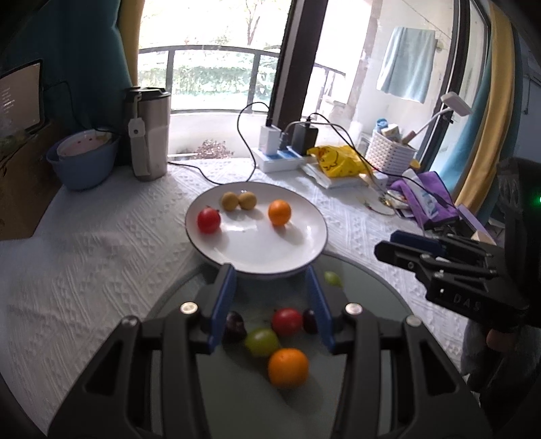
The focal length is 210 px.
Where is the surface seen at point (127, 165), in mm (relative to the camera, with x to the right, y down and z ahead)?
(-298, -110, 352)

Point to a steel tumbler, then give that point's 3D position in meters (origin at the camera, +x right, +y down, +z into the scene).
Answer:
(149,133), at (-0.192, -0.135, 0.272)

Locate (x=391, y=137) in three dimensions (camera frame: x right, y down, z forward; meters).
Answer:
(0.295, -0.196, 0.411)

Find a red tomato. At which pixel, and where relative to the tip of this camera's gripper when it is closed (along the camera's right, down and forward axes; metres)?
(209, 220), offset (-0.071, -0.032, 0.110)

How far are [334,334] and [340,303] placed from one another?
1.7cm

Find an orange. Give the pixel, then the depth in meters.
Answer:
(280, 212), 0.274 meters

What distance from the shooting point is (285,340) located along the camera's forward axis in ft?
0.560

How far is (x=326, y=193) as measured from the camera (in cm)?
39.0

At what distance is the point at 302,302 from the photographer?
20.6 cm

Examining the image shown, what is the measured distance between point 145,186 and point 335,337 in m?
0.361

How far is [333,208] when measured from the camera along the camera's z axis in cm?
35.2

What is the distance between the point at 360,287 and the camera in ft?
0.756

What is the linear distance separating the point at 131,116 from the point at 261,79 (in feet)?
5.838

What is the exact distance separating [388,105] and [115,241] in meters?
2.078

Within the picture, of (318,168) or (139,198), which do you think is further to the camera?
(318,168)

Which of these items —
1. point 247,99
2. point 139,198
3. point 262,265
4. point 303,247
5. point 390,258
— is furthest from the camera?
point 247,99

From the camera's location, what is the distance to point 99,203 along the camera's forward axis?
10.07 inches

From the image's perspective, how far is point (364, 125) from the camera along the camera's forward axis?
191.8 centimetres

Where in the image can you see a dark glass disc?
(365, 304)

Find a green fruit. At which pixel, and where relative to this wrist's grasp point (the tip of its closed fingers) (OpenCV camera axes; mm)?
(262, 342), offset (-5, 64, 14)

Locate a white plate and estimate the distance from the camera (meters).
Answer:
(271, 257), 0.241 meters

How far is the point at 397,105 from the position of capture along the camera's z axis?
1.351m

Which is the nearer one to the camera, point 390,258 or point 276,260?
point 390,258
